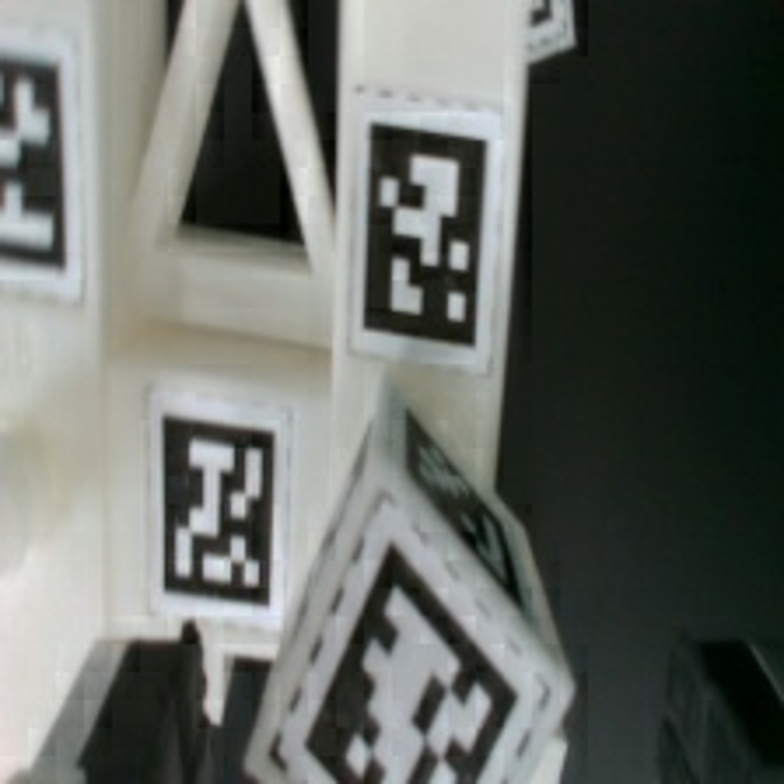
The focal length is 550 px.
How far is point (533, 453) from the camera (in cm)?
20.5
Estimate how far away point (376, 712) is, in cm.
7.0
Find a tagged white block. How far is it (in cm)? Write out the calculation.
Pixel: (421, 642)
Edge pixels: (311, 580), (571, 686)
Size in pixels = sqrt((571 - 311)^2 + (686 - 580)^2) = 281 px
True size: about 3.3 cm
Depth = focal length * true size / size in pixels = 550 * 3.3 / 281 = 6.5 cm
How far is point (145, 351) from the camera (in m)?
0.097
